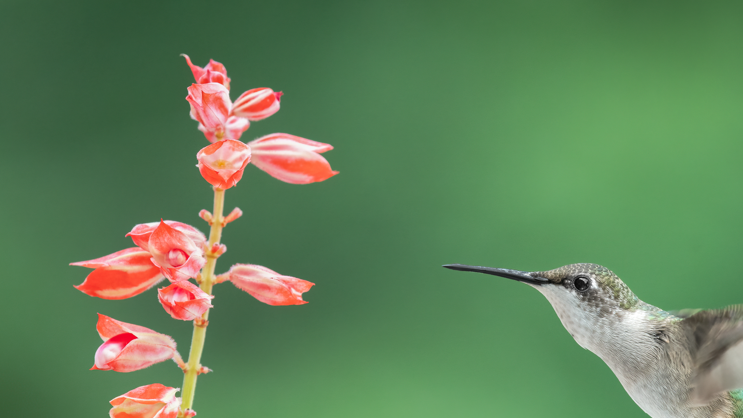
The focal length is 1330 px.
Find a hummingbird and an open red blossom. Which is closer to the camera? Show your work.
Hummingbird: at (711, 357), depth ≈ 24.9 cm
Open red blossom: at (119, 274), depth ≈ 19.4 cm
Comparison: 19.4 < 24.9
Closer to the camera: open red blossom
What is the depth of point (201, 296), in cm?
18.5
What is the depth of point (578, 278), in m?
0.251
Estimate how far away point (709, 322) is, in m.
0.242
